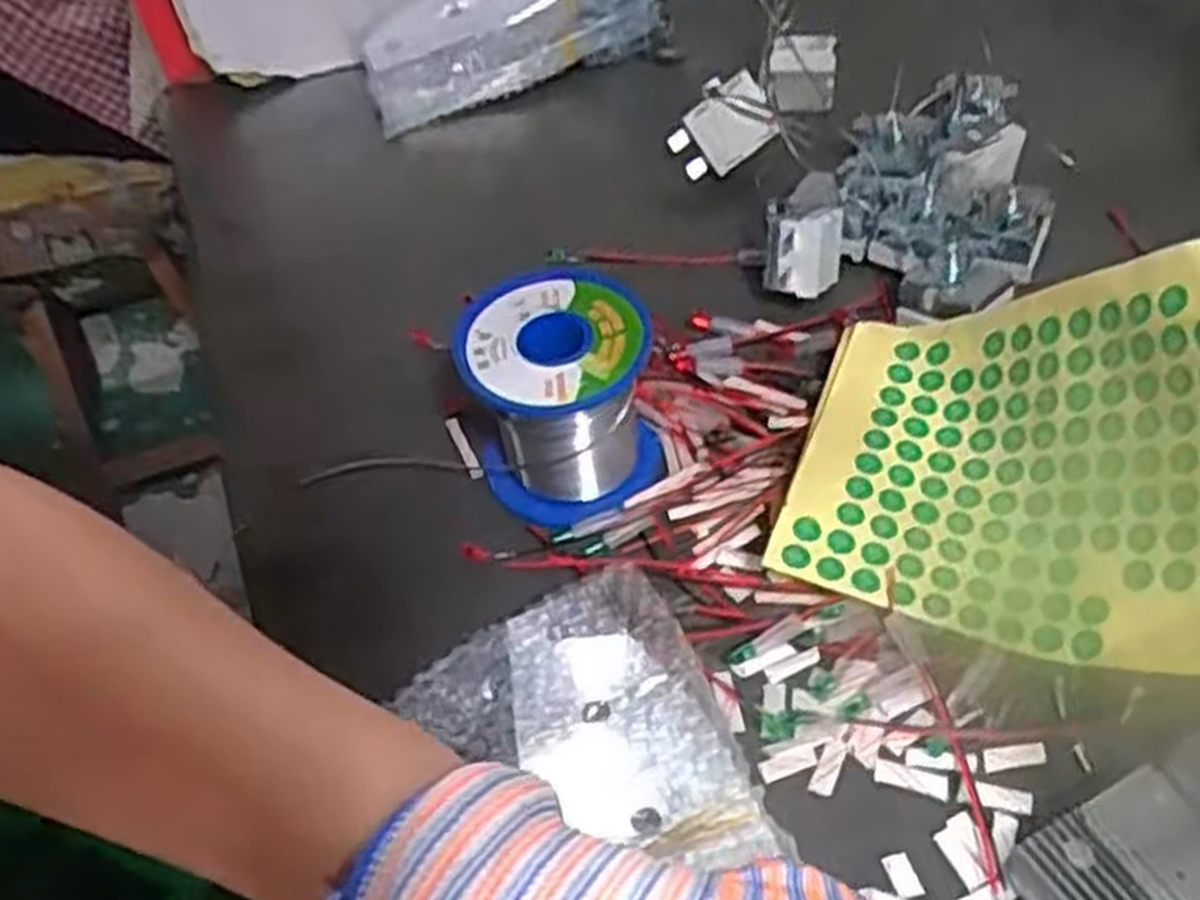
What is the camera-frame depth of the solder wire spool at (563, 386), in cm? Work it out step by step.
Opposite edges: (551, 267), (551, 503)
Physical size across the view ≈ 8.4 cm
Apparent size = 503 - 267 = 236 px
Focal length ≈ 1090 px
Distance from the camera = focal length * physical size / apparent size = 1090 * 8.4 / 236 = 38.8 cm
